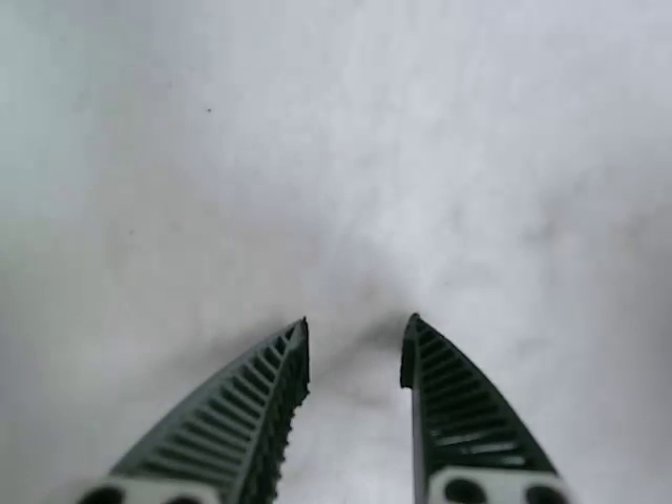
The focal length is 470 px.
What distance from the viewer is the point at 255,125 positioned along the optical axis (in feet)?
0.424

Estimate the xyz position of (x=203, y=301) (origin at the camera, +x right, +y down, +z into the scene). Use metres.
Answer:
(-0.037, 0.014, 0.132)

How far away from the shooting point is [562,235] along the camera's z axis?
124 millimetres

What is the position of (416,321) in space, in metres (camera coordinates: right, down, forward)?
(0.020, 0.017, 0.120)

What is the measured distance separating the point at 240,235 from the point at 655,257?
10.9 cm

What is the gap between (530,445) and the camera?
81 mm

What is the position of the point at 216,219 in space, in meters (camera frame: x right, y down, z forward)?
(-0.033, -0.009, 0.131)

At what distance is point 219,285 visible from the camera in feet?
0.433

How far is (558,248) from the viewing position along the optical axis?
0.124 meters

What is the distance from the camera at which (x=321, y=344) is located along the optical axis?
13.0 centimetres

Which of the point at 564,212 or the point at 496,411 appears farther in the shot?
the point at 564,212

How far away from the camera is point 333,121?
127 mm

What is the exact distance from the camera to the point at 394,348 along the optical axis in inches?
5.09

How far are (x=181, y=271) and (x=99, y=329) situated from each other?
0.029 metres

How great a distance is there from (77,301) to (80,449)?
43mm

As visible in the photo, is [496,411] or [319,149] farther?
[319,149]

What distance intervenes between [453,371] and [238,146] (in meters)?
0.080

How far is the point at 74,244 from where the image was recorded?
13.4 centimetres

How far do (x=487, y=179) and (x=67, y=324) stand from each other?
0.405 feet

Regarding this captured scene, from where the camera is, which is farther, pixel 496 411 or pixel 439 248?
pixel 439 248

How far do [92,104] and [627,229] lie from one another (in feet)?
0.483
